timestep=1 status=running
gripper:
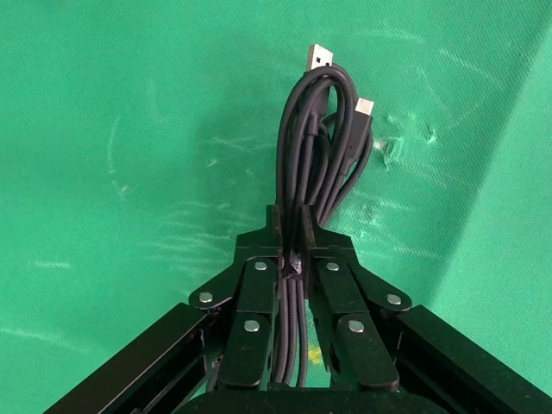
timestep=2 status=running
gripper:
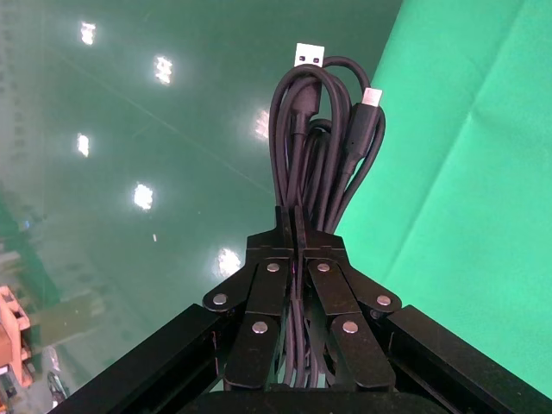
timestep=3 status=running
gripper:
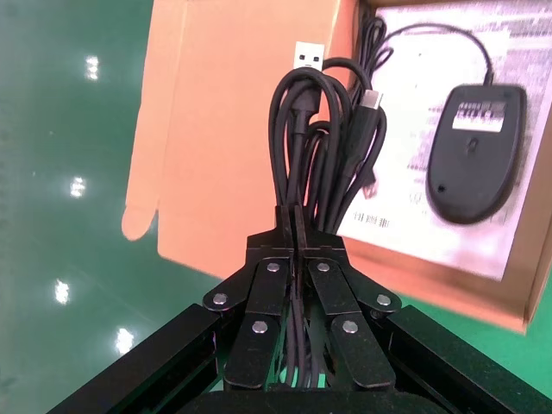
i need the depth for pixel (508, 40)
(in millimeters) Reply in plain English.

209 mm from the camera.

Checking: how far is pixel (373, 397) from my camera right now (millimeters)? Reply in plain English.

I'd estimate 68 mm.

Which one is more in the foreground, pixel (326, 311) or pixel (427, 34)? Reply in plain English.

Pixel (326, 311) sits closer.

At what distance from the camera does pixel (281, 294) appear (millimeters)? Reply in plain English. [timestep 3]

It's roughly 104 mm from the lens.

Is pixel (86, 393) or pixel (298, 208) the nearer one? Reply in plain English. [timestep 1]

Closer: pixel (86, 393)

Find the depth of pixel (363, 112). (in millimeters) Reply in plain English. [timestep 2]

About 142 mm.

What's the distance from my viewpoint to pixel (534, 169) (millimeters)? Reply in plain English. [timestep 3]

Estimated at 210 mm.

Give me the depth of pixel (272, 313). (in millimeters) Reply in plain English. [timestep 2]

Its depth is about 96 mm.

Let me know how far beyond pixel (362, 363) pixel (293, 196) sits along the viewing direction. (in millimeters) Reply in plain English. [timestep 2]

Close to 75 mm.

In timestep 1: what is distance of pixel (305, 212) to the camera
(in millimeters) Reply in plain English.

I'd estimate 150 mm.

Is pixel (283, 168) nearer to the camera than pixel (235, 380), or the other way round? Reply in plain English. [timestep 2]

I'd say pixel (235, 380).

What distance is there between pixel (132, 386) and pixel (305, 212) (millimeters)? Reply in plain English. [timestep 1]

Somewhere around 93 mm.

